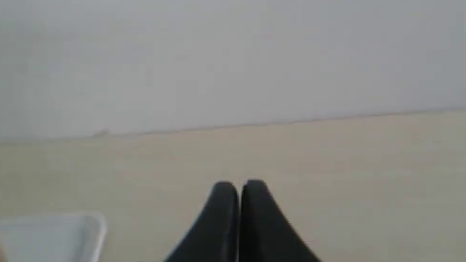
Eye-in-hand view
* **left or right from the fingertips to the white tray at (51, 251):** left
* **Vertical gripper aim correction toward the white tray at (51, 251) (wrist cam):** down
* **gripper advance to level with the white tray at (51, 251):** 26.8 centimeters
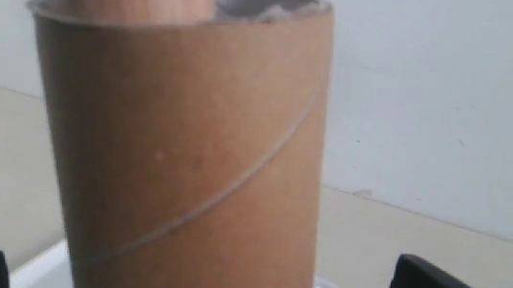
* **Vertical gripper aim correction toward the cardboard tube at (186, 127) (wrist cam):** up
